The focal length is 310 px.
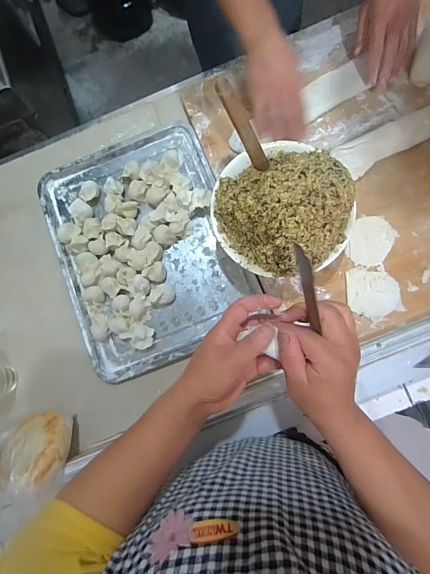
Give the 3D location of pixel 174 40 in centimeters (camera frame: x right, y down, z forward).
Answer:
(-19.8, -119.5, 150.4)

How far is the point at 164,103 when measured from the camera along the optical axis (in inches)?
25.09

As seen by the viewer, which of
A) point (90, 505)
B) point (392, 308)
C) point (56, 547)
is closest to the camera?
point (56, 547)

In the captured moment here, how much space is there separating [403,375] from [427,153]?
397mm

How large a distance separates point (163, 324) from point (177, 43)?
1554 mm

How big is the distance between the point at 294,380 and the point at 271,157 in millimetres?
374

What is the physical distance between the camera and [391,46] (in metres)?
0.52

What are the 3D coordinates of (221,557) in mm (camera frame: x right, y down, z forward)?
(5, 198, 227)

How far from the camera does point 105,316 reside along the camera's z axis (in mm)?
581

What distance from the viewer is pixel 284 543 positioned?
23.3cm

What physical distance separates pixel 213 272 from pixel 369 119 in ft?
1.32

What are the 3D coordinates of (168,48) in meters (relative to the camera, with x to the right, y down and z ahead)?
(-0.227, -1.155, 1.505)

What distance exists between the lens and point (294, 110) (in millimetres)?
530

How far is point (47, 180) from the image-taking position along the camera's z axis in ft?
2.03

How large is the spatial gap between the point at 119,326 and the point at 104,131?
414 millimetres

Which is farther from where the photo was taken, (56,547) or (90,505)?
(90,505)

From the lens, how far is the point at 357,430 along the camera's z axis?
1.033ft

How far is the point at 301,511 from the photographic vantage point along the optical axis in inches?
11.09

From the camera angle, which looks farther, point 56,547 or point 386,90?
point 386,90

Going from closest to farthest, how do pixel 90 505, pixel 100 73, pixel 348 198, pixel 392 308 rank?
pixel 90 505, pixel 348 198, pixel 392 308, pixel 100 73

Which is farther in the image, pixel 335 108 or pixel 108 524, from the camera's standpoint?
pixel 335 108

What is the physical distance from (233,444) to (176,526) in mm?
207

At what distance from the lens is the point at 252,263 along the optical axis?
0.49 metres
